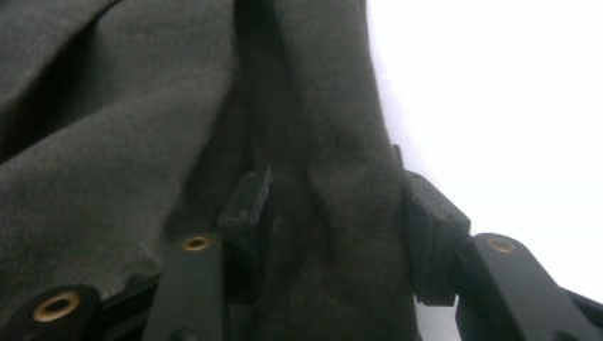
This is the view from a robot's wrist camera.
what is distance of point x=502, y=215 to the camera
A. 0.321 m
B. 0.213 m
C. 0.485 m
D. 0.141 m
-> D.
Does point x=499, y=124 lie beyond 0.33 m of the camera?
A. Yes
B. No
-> B.
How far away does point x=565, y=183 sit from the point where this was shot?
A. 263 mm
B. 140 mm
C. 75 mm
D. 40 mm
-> B.
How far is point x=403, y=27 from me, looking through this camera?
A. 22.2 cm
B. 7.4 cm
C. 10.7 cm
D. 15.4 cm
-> D.
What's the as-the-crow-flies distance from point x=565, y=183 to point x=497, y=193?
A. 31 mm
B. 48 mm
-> A.
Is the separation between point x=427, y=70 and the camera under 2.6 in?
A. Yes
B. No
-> B.
